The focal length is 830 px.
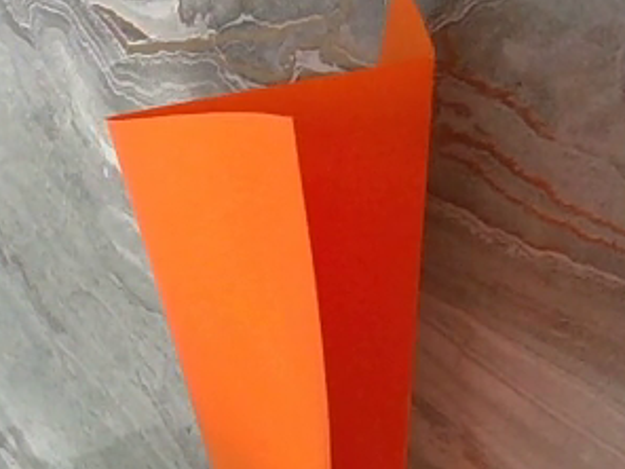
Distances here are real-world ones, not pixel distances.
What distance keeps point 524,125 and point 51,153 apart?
15.1 centimetres

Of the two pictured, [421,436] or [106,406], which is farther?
[106,406]

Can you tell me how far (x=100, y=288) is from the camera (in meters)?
0.225

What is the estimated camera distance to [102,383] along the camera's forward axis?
24.4cm

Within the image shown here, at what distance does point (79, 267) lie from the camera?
232mm

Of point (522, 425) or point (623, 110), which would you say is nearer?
point (623, 110)

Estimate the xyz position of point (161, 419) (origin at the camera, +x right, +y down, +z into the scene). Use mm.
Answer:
(-41, 50, 220)

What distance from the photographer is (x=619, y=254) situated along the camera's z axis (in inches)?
4.05

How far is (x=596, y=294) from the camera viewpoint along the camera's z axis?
0.107 metres

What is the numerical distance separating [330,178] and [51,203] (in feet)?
0.545

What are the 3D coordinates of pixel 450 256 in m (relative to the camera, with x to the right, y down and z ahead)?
(0.021, 0.003, 0.124)

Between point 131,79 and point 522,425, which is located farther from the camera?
point 131,79

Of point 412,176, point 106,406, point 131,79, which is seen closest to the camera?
point 412,176

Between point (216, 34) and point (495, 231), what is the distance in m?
0.067

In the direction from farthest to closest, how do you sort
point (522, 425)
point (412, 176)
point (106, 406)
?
point (106, 406) → point (522, 425) → point (412, 176)

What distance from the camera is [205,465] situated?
208 millimetres

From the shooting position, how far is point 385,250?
0.294 ft

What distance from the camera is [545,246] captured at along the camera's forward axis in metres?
0.111

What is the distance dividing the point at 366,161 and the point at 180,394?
135mm

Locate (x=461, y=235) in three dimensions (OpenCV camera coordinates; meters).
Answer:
(0.022, 0.000, 0.122)

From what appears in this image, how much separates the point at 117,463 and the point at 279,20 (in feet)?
0.547

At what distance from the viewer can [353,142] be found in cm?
8.6
